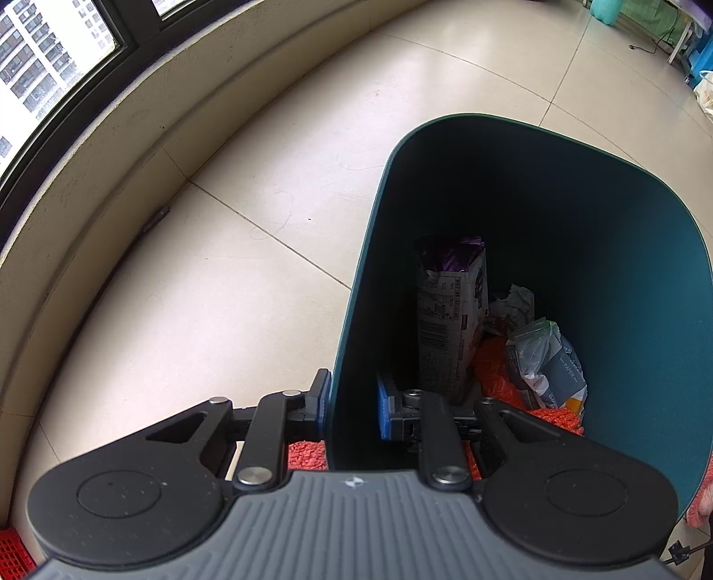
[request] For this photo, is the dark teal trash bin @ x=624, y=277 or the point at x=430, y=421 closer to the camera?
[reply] the point at x=430, y=421
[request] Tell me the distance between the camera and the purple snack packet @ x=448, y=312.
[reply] about 25.1 centimetres
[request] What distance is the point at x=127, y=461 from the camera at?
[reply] about 5.7 centimetres
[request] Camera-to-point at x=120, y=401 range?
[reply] about 40.3 centimetres
